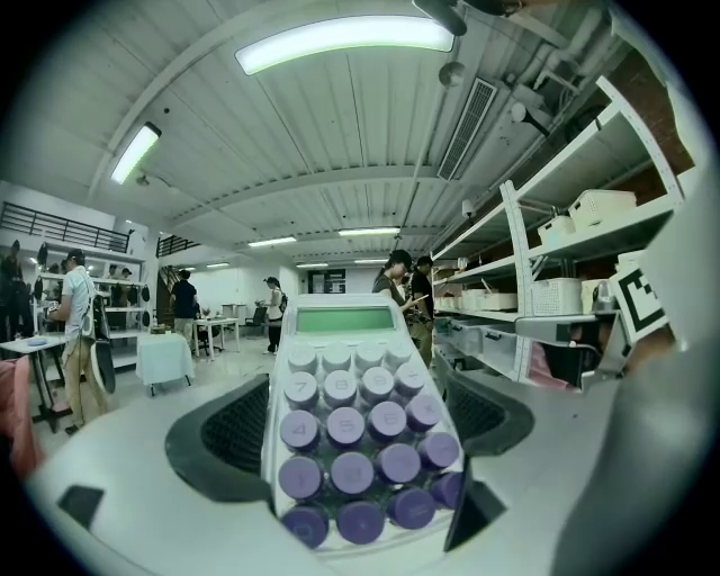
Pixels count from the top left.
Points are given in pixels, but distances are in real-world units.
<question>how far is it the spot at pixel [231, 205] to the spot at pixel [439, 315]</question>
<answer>Approx. 387 cm</answer>
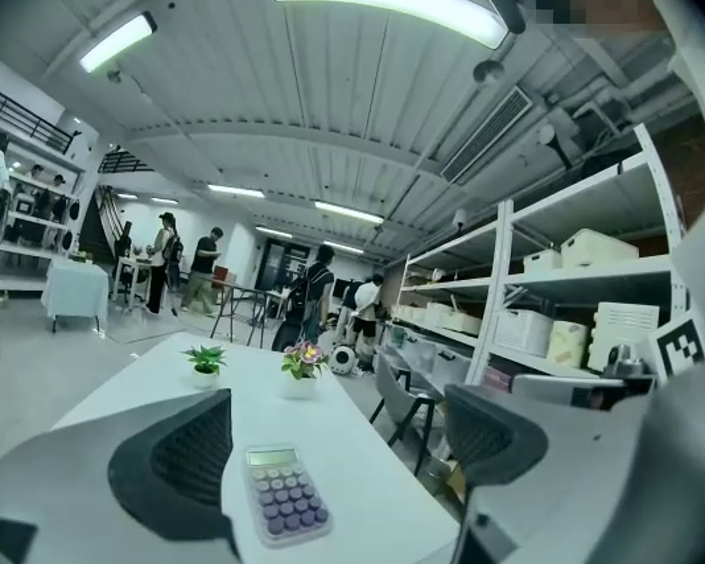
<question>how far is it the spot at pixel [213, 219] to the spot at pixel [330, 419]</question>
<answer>Approx. 583 cm</answer>
